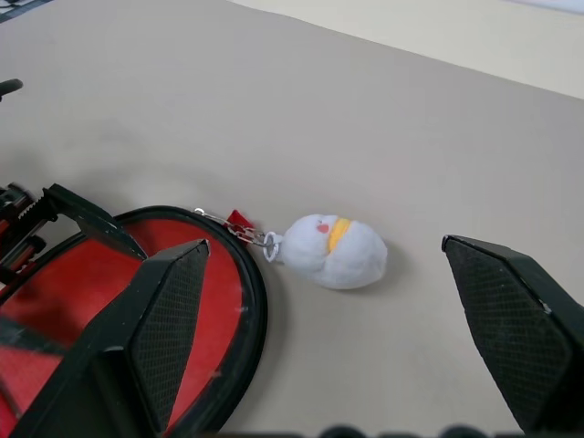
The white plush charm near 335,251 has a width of 4.5 centimeters.
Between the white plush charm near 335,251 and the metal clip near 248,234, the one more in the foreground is the white plush charm.
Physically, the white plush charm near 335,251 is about 8.6 centimeters in length.
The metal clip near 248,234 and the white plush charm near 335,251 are 6.9 centimeters apart.
